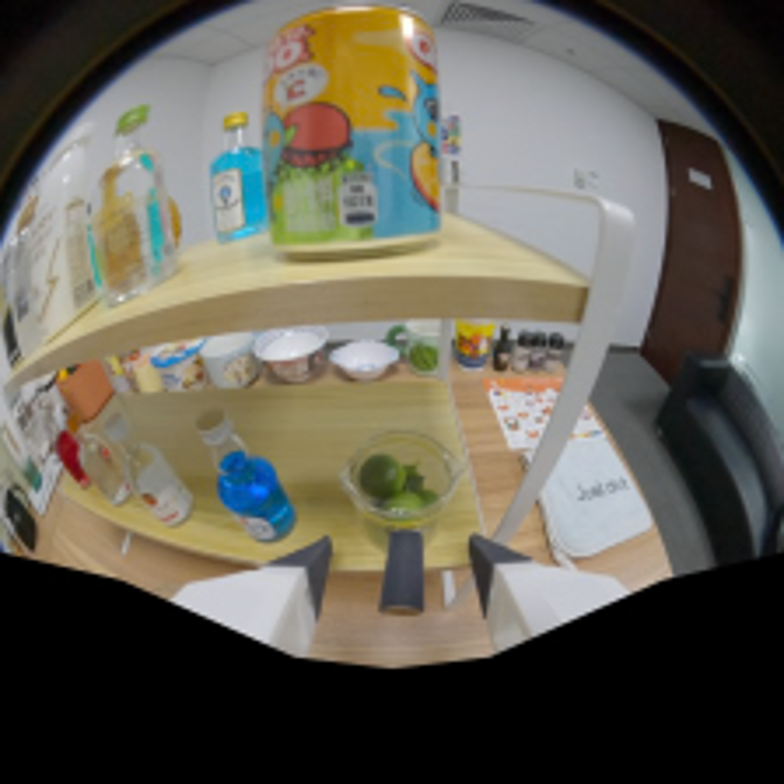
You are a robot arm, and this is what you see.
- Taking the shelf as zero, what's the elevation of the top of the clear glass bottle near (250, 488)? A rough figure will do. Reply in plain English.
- Its top is 10 cm up.
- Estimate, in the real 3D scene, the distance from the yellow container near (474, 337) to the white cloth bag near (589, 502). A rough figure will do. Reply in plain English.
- roughly 35 cm
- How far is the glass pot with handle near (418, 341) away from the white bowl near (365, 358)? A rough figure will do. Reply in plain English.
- Close to 13 cm.
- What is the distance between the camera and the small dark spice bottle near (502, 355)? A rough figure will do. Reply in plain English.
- Close to 59 cm.
